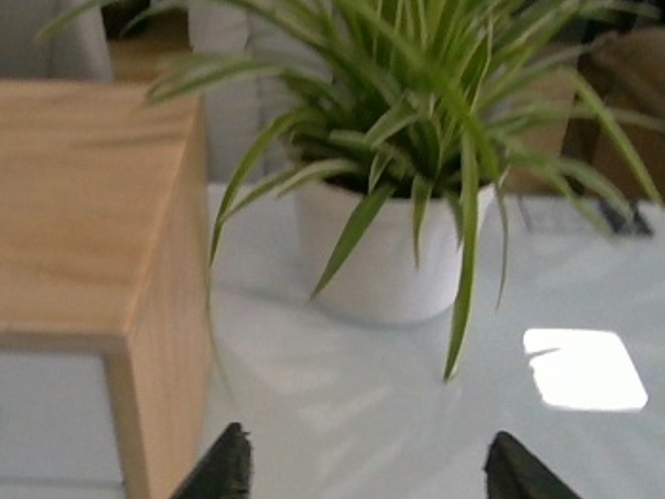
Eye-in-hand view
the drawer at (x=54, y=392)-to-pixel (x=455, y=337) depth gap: 25 centimetres.
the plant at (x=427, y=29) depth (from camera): 53 centimetres.
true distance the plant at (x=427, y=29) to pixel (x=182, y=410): 30 centimetres.
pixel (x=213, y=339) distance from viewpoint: 56 centimetres.
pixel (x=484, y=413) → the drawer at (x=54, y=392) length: 35 centimetres.
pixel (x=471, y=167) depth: 54 centimetres.
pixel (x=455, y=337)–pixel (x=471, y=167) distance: 12 centimetres.
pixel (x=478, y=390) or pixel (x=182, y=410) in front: Pixel (x=182, y=410).
